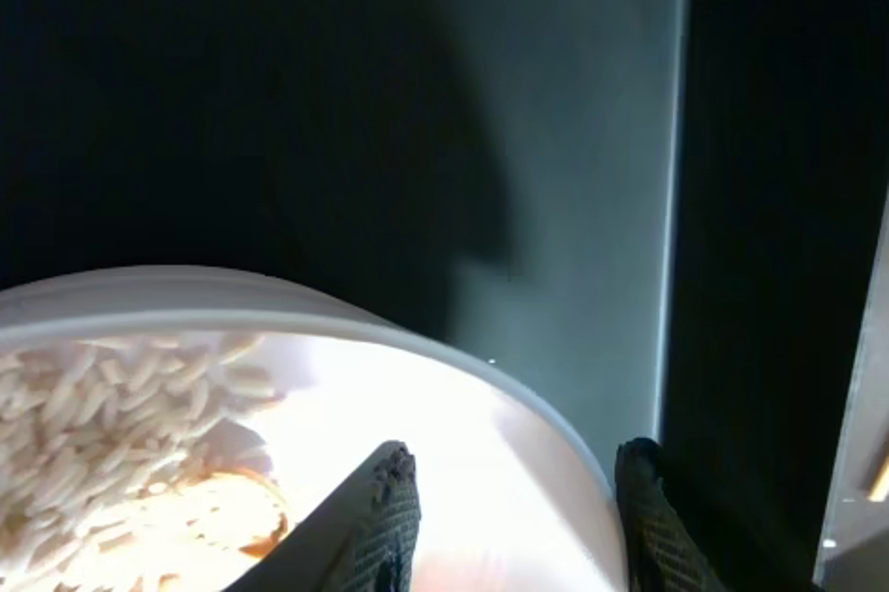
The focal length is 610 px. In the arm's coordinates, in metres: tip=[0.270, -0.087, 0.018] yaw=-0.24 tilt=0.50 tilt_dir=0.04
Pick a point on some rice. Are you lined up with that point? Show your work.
Rice: pixel (51, 425)
Where the gripper would land: (455, 407)
Gap right in the image ≈ -0.060 m
Gap up in the image ≈ 0.010 m (measured in the arm's xy plane; from this camera angle, the point appears below the landing spot)
Image right, in the arm's axes = (cos(yaw), sin(yaw)) = (cos(-0.24), sin(-0.24)) = (0.971, -0.238)
Image up, in the arm's axes = (-sin(yaw), cos(yaw)) = (0.238, 0.971)
Move = gap right × image right + gap up × image up = -0.060 × (0.971, -0.238) + 0.010 × (0.238, 0.971) = (-0.056, 0.024) m
New position = tip + move = (0.270, -0.087) + (-0.056, 0.024) = (0.214, -0.063) m
Distance to move = √((-0.056)² + 0.024²) = 0.061 m
Lined up (within 0.02 m)? 0.061 ≥ 0.02, so no
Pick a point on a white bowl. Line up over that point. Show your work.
White bowl: pixel (378, 382)
Where the gripper would land: (455, 407)
Gap right in the image ≈ -0.013 m
Gap up in the image ≈ 0.007 m
Image right, in the arm's axes = (cos(yaw), sin(yaw)) = (cos(-0.24), sin(-0.24)) = (0.971, -0.238)
Image up, in the arm's axes = (-sin(yaw), cos(yaw)) = (0.238, 0.971)
Move = gap right × image right + gap up × image up = -0.013 × (0.971, -0.238) + 0.007 × (0.238, 0.971) = (-0.011, 0.010) m
New position = tip + move = (0.270, -0.087) + (-0.011, 0.010) = (0.259, -0.077) m
Distance to move = √((-0.011)² + 0.010²) = 0.015 m
Lined up before the move (within 0.02 m)? 0.015 < 0.02, so yes
